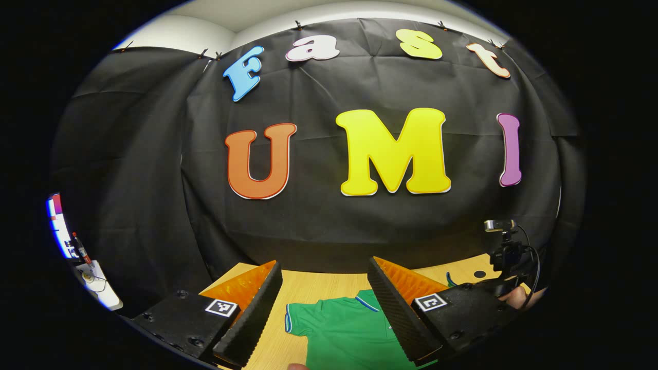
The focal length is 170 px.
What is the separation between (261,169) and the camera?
1.728 ft

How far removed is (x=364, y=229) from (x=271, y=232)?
0.985 ft

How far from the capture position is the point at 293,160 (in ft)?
1.644

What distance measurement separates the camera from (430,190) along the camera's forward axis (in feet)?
1.322

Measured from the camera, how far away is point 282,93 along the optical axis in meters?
0.507

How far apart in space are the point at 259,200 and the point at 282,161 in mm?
166

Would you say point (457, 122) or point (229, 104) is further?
point (229, 104)

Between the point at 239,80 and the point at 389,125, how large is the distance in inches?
26.57

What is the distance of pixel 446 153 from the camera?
382 millimetres

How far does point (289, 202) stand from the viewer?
499mm

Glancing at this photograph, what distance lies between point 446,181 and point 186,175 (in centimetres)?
95.6

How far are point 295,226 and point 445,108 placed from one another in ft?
2.151

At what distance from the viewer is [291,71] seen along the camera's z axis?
0.487 m

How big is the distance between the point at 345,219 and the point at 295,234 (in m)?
0.168

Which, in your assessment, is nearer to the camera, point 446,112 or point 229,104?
point 446,112

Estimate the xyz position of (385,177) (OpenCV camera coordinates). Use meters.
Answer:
(0.157, -0.033, 0.433)

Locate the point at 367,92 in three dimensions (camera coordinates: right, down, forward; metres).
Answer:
(0.126, -0.347, 0.438)

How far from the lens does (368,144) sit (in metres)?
0.442

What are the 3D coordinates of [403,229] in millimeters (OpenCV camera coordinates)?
(220, 141, 429)

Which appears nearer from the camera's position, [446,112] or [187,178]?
[446,112]

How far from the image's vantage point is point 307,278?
487mm
